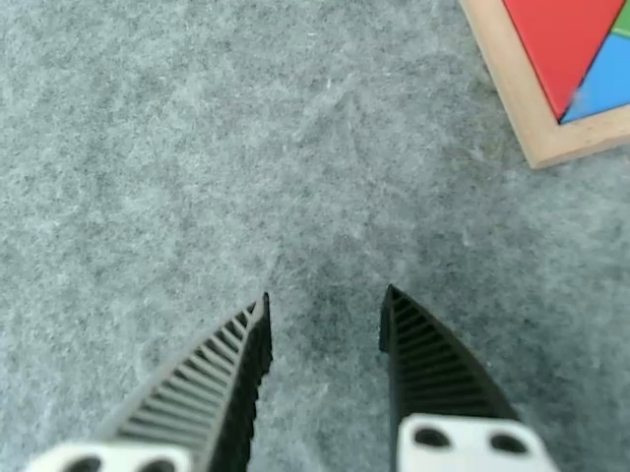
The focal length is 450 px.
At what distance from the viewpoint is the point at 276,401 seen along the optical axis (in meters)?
0.150

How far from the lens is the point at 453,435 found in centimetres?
7.3

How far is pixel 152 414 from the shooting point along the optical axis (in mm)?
83

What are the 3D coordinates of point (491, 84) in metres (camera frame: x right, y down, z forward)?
(0.064, -0.050, 0.153)

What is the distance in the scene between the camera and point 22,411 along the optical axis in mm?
163

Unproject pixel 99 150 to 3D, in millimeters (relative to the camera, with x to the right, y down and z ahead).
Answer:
(-79, -30, 173)

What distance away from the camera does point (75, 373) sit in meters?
0.162

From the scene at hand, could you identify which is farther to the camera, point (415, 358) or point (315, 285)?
point (315, 285)

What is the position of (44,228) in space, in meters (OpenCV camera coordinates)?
(-0.099, -0.001, 0.172)

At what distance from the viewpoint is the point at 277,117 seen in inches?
6.45

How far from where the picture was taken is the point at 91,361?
16.2cm

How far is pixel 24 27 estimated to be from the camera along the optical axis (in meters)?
0.187

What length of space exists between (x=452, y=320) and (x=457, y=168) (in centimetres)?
5.0

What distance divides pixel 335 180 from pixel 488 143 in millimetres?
53

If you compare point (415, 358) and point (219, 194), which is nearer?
point (415, 358)

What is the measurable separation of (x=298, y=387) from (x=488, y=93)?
11.8cm

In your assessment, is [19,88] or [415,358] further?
[19,88]

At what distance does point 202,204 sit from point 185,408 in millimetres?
91

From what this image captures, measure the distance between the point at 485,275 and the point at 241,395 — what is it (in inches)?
3.55

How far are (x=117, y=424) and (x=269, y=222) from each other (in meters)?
0.089

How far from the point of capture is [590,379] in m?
0.136
